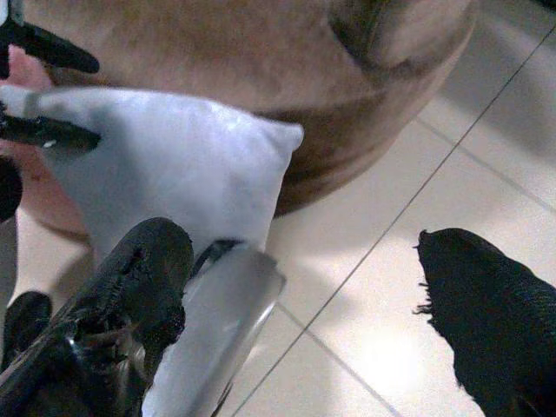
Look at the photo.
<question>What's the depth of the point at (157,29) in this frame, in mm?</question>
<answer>357</answer>
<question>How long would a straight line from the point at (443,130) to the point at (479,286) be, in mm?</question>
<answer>826</answer>
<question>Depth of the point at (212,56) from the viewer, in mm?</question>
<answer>360</answer>
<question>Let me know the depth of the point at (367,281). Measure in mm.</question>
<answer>617</answer>
